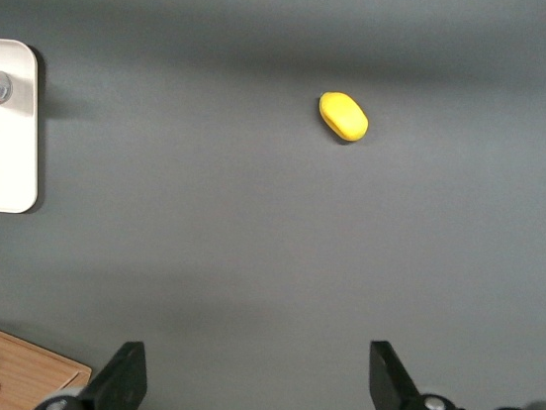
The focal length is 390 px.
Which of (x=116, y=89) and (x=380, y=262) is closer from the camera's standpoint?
(x=116, y=89)

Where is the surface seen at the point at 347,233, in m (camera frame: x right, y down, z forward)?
(0.114, 0.043, 0.598)

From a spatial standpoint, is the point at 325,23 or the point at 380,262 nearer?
the point at 325,23

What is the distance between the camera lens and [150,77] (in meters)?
0.56

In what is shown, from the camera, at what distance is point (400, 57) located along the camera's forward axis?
0.56m

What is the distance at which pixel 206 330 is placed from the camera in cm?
61.7

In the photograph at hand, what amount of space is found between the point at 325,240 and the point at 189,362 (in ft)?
0.96

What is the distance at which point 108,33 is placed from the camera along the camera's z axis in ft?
1.81

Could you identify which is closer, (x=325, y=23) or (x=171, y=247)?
(x=325, y=23)

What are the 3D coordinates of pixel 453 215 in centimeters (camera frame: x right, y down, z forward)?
(27.6, 1.6, 59.8)

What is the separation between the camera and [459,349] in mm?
635

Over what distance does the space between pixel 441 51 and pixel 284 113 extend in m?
0.24

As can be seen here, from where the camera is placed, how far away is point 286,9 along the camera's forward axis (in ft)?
1.80

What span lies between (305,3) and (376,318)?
48.0cm

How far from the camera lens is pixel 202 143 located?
574mm

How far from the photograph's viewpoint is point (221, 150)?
0.58 metres

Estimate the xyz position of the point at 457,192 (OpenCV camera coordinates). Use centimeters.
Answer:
(27.9, -1.9, 59.1)

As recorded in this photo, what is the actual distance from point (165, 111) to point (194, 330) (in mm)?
336

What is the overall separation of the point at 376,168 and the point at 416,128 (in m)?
0.08

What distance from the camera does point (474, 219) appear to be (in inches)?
23.60

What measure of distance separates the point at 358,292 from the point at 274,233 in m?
0.16
